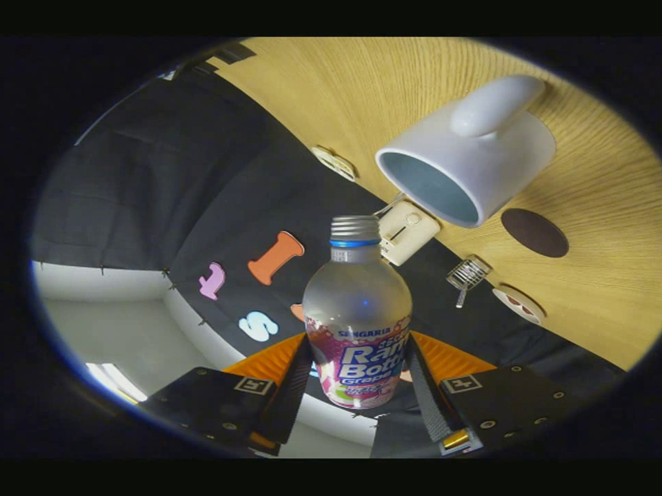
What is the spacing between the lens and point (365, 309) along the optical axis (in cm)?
10.0

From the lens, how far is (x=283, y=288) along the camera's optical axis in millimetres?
910

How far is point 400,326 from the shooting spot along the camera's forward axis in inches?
4.13

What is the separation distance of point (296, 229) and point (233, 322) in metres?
0.64

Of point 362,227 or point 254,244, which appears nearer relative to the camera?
point 362,227

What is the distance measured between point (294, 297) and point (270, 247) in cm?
25.4

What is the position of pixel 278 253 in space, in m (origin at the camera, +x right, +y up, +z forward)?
(-0.210, -0.026, 0.894)

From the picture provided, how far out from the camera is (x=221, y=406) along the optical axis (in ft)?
0.18

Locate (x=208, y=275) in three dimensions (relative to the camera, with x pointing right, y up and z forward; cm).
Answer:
(-60.7, -14.9, 99.3)

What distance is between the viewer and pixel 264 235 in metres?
0.89

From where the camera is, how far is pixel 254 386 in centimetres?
7.1

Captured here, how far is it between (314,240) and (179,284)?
0.87 metres

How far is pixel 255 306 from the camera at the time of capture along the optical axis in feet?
3.13

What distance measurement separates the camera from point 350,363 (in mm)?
104

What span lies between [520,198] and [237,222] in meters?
0.94

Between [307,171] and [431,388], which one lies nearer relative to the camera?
[431,388]

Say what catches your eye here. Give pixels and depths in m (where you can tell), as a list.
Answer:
- wooden table (595, 290)
- bright light strip (118, 379)
- silver screw cap (353, 227): 0.109 m
- white cup (467, 156)
- bottle (356, 324): 0.099 m
- dark round coaster (534, 231)

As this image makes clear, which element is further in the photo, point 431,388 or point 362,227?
point 362,227
